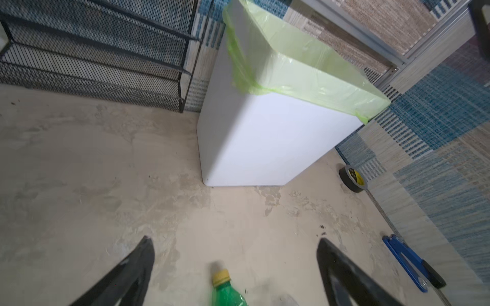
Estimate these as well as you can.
In the camera's picture, would you move the gripper up or down to point at the green plastic bottle? Answer in JSON.
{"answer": "down"}
Find: distance between gripper tips and the bin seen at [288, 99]. Report lengths in meters. No need to be exact. Answer in JSON.
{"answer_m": 0.21}
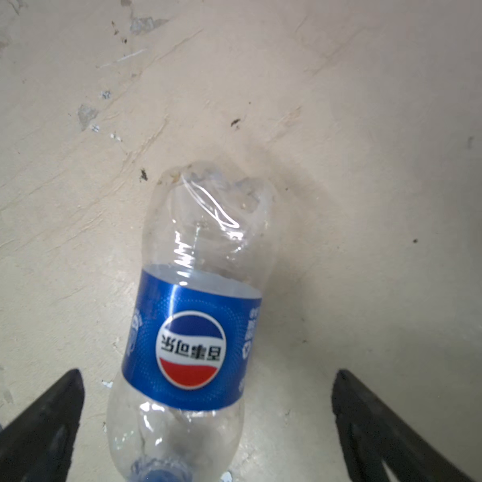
In the camera's picture, would you move the gripper up or down to point at the blue-capped bottle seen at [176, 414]? Answer in JSON.
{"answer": "down"}
